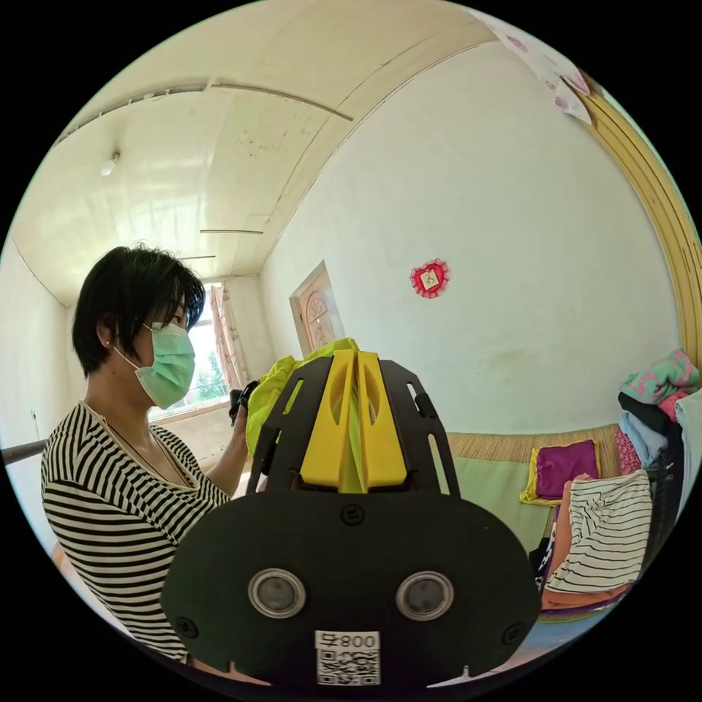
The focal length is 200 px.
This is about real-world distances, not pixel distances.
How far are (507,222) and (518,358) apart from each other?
0.981 metres

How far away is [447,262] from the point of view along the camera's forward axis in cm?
145.0

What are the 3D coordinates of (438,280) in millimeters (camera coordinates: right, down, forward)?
(716, -647, 1550)

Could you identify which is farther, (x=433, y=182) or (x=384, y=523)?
(x=433, y=182)

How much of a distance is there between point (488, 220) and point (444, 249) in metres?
0.430

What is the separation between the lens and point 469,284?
4.469 feet

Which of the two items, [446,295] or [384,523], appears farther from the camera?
[446,295]

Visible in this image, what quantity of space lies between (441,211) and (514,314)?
3.305ft

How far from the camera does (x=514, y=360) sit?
3.984 ft

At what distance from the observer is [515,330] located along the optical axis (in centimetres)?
117.2

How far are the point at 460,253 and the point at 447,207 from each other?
0.418 meters

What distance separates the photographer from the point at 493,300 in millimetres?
1255

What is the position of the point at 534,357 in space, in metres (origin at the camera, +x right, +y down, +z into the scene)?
(1.269, -0.005, 1.093)

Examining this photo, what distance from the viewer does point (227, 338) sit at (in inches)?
137.94

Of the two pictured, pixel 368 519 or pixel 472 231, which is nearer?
pixel 368 519

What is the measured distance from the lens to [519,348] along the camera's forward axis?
1.172m

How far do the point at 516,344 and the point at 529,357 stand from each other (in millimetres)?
133

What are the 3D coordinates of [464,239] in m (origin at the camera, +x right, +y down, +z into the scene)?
(0.866, -0.914, 1.286)

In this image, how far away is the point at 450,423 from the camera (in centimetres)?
167.3

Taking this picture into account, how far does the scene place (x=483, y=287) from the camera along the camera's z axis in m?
1.285

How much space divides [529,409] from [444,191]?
72.52 inches
